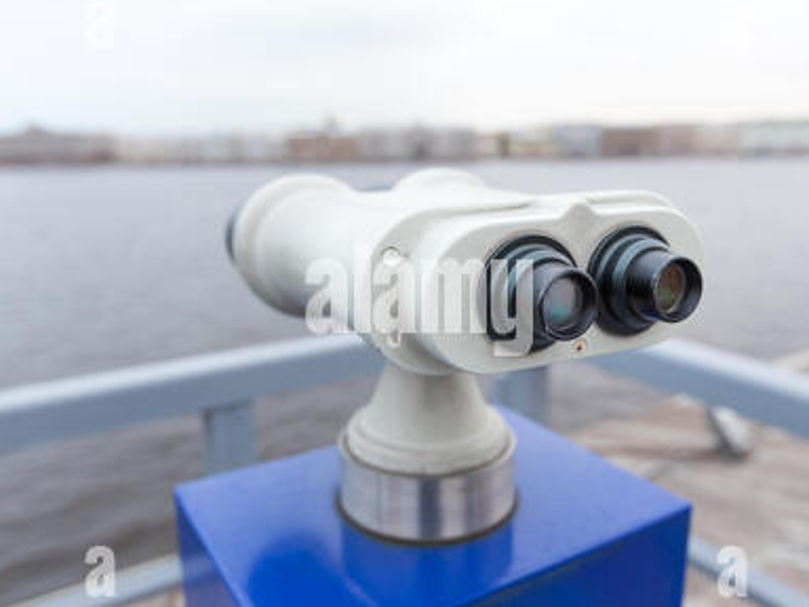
[request] which one is more distant the blue pedestal box or the surface at (512, 319)
[reply] the blue pedestal box
[request] Give me the direct distance from the blue pedestal box at (485, 576) to the surface at (296, 359). In cm, please. A rough figure will do. Don't use digits.
[reply] fifty-one centimetres
[request] If I'm looking through this camera, how far away is the surface at (612, 287) (cm)? A rough figure will do. Don't use digits.
[reply] seventy-six centimetres
